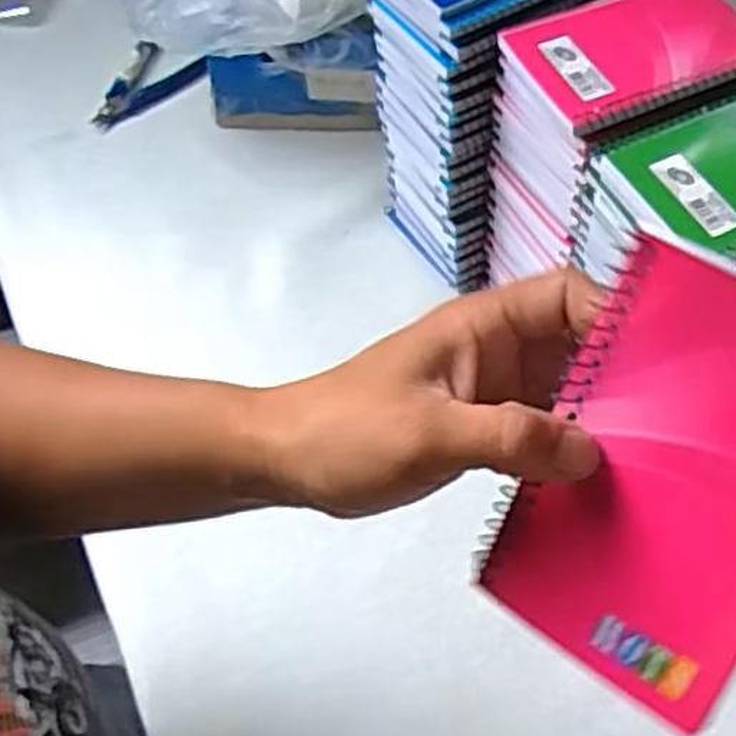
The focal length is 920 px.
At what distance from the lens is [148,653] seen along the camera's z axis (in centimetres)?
53.7

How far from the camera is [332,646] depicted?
1.758ft

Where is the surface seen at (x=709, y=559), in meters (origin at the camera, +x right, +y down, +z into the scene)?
(0.099, 0.055, 0.268)

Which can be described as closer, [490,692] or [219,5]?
[490,692]

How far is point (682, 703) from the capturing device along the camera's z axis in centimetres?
27.8

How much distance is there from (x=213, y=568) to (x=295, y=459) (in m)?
0.279

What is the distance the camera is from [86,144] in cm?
74.3

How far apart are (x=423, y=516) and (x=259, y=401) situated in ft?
0.854

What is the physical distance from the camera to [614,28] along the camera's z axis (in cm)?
48.3

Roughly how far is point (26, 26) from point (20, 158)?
178mm

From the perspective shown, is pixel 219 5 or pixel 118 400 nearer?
pixel 118 400

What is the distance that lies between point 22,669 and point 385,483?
0.128 meters

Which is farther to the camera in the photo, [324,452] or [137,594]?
[137,594]

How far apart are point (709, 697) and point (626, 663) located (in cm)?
2.5

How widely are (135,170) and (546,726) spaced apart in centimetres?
49.8

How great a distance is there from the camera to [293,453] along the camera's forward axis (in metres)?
0.297

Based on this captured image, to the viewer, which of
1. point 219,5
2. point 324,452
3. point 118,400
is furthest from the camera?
point 219,5

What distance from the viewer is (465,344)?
291 millimetres

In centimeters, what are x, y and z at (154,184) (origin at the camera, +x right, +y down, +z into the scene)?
(-16.6, -14.6, 71.8)

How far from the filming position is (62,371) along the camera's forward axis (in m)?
0.372

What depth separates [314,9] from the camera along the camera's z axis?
62.5cm

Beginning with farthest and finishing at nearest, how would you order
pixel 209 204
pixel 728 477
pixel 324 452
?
pixel 209 204
pixel 324 452
pixel 728 477

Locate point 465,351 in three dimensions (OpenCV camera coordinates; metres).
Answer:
(0.031, -0.006, 0.290)
